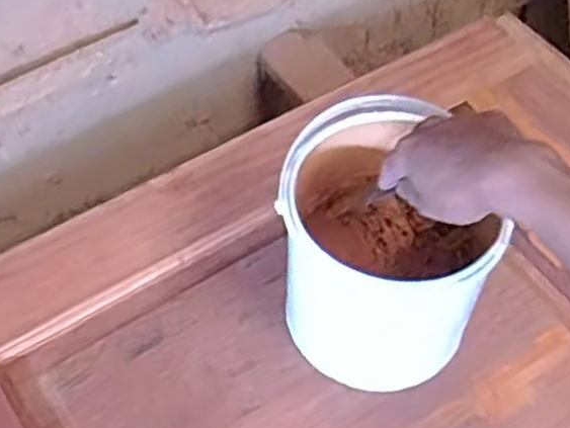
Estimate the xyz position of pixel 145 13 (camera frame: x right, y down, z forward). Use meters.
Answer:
(-0.166, -0.239, 0.934)

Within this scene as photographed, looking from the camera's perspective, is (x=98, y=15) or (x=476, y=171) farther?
(x=98, y=15)

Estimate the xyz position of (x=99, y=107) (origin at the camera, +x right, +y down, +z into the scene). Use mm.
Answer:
(-232, -133, 980)

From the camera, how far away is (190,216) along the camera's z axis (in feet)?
2.661

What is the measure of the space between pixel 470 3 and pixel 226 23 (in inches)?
19.97

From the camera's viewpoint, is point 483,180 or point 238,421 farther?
point 238,421

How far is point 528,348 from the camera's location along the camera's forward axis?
725 millimetres

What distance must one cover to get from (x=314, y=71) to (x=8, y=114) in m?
0.427

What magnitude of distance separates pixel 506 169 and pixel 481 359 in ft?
1.020

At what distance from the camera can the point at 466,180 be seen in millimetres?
466

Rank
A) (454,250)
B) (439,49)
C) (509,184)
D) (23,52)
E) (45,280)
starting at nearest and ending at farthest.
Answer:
1. (509,184)
2. (454,250)
3. (45,280)
4. (23,52)
5. (439,49)

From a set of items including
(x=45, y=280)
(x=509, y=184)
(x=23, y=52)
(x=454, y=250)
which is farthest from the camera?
(x=23, y=52)

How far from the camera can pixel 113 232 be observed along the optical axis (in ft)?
2.661

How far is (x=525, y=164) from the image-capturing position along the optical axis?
450 mm

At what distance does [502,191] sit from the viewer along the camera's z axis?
45.1 cm

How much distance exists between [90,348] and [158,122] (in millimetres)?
437

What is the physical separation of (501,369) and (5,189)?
2.045 feet

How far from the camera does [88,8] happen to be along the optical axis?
0.890 meters

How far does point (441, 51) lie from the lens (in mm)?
990

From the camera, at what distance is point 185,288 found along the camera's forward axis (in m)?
0.770

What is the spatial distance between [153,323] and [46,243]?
158mm

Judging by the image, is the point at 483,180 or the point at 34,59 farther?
the point at 34,59

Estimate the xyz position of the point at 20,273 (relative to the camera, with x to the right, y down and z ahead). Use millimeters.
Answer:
(-268, 61, 789)
